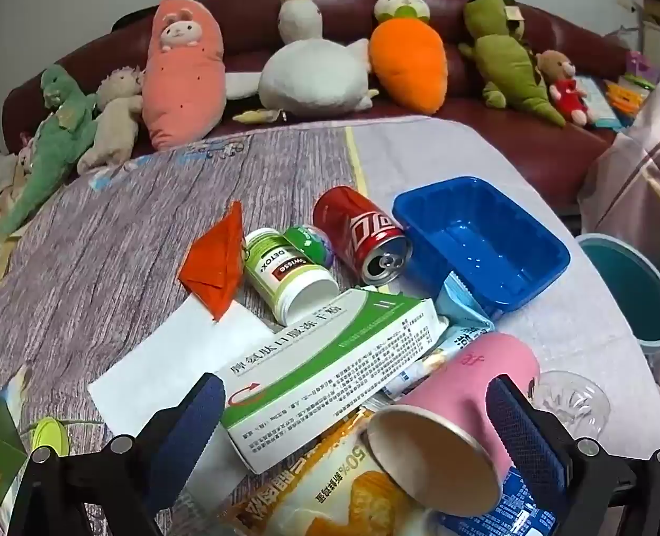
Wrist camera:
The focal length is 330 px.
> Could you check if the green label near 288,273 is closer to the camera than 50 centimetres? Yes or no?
Yes.
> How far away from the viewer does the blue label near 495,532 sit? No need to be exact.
10 centimetres.
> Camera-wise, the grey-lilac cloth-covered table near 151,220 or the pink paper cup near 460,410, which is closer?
The pink paper cup.
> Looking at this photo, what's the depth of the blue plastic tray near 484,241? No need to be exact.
32 centimetres.
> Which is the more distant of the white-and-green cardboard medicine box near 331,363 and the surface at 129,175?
The surface at 129,175.
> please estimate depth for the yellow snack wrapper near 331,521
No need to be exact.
13 centimetres.
